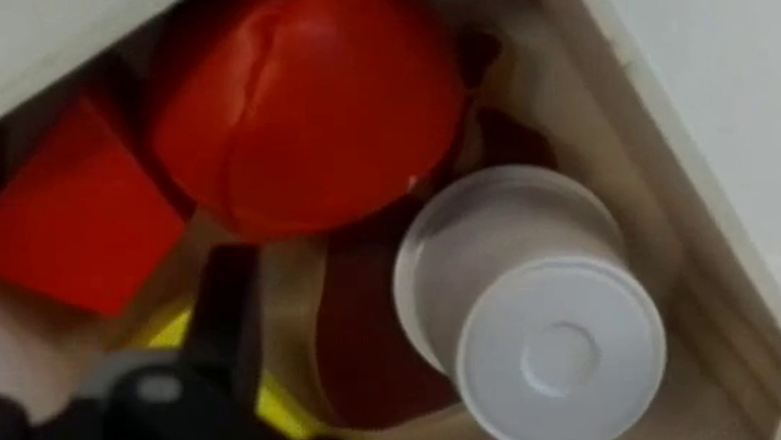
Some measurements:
gripper opening for the red block at x=74, y=212: 3.1 cm
the coffee pod at x=557, y=355–the red ball at x=311, y=102 distance: 6.1 cm
the coffee pod at x=557, y=355 depth from viewpoint: 18.2 cm
